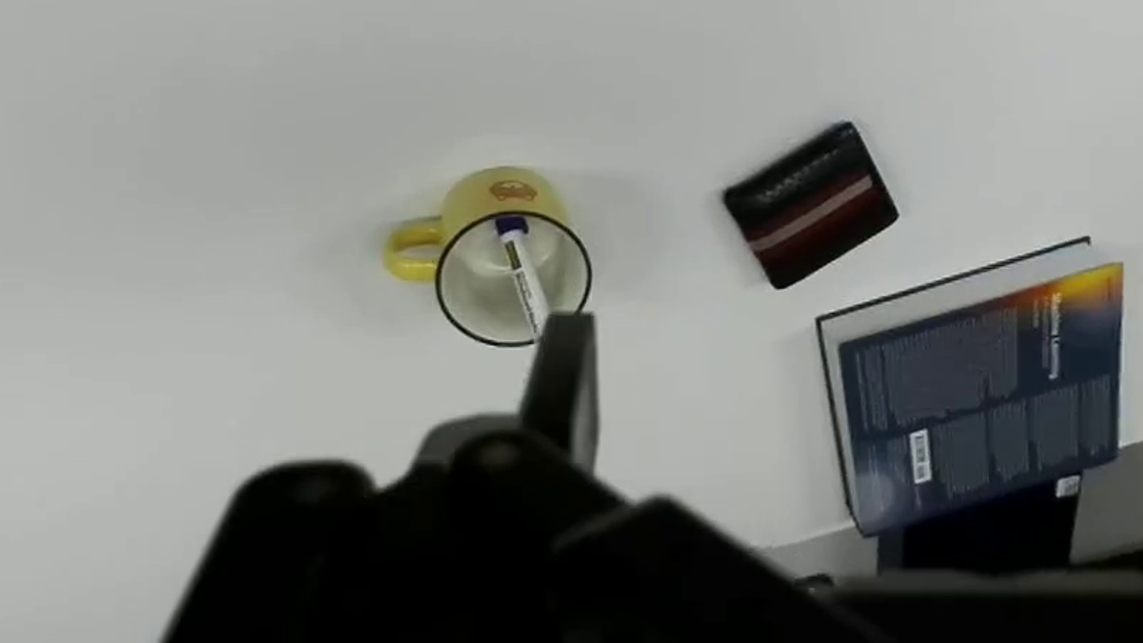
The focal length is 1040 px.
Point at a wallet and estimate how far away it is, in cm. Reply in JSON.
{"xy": [810, 206], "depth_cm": 74.2}
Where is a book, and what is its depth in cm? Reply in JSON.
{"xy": [973, 361], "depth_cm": 82.2}
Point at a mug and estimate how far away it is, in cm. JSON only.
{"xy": [476, 291], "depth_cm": 69.1}
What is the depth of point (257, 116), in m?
0.645
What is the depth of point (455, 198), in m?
0.675
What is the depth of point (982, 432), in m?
0.857
